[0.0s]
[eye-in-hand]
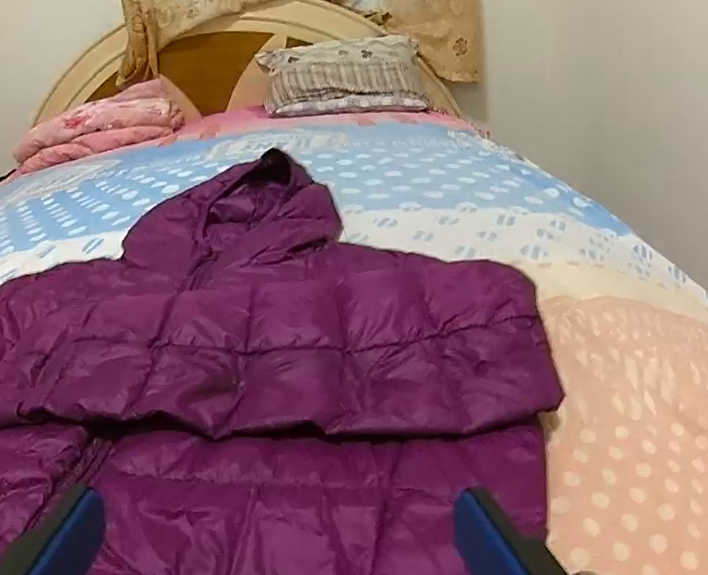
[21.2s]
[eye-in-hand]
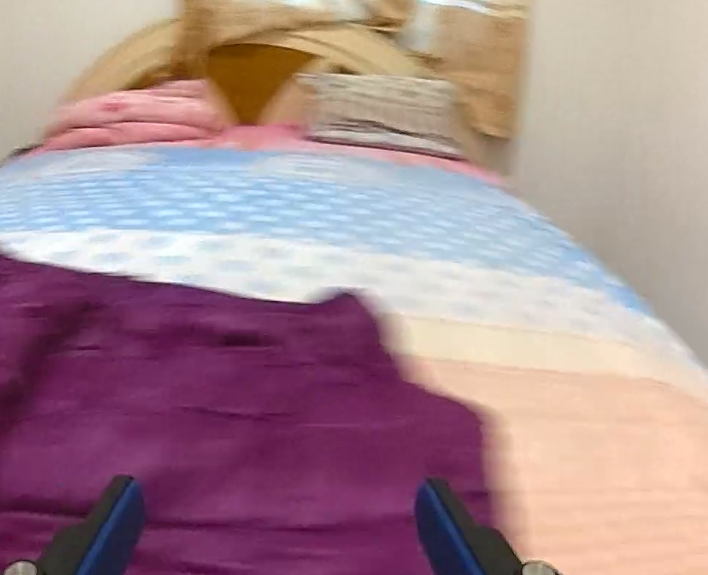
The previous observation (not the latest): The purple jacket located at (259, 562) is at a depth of 5.3 in.
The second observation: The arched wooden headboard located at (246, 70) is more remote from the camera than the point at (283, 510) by 55.5 in.
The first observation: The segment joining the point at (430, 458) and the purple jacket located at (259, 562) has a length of 3.3 in.
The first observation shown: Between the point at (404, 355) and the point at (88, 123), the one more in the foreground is the point at (404, 355).
